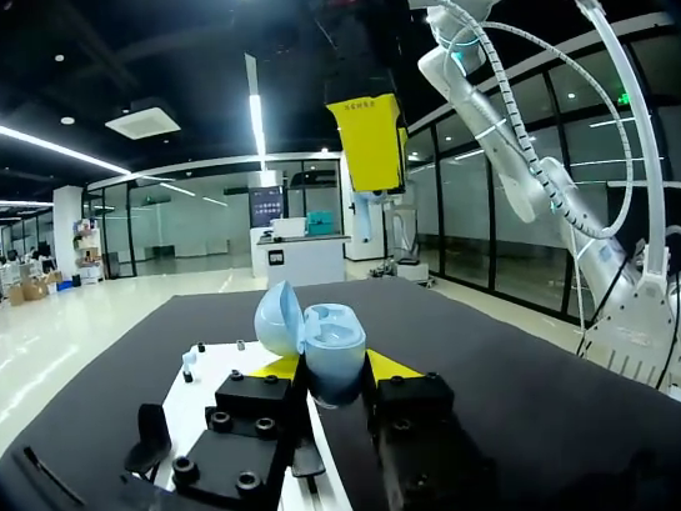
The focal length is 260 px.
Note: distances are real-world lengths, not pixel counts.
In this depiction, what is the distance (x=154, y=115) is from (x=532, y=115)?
394.8cm

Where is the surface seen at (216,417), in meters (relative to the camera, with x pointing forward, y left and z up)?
(0.063, 0.038, -0.050)

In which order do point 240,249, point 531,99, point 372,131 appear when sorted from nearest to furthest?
point 372,131
point 531,99
point 240,249

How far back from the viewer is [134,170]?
3660mm

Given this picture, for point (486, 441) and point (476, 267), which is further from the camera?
point (476, 267)

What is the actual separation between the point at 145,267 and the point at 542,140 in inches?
244.19

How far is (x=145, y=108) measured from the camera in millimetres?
1954

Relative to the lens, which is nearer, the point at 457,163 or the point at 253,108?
the point at 253,108

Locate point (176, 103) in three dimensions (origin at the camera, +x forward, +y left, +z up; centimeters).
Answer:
(227.4, 193.5, 179.2)

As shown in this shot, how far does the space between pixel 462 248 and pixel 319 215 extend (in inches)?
71.29

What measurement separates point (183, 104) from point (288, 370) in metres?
3.453

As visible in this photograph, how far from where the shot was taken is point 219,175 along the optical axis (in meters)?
4.339

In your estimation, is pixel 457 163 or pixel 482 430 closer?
pixel 482 430

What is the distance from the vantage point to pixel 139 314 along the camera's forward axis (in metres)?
2.101

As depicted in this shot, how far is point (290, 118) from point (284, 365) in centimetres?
384.5

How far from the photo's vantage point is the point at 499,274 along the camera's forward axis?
2.386 m

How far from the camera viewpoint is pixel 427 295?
55.7 cm

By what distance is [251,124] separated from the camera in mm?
3261

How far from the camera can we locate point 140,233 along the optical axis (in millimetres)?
4031

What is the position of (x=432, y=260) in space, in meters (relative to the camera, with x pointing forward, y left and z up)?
(3.550, -1.299, -0.071)

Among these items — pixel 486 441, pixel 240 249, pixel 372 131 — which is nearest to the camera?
pixel 372 131

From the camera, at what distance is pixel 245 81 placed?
226.2cm

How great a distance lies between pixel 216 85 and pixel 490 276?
362.6 cm
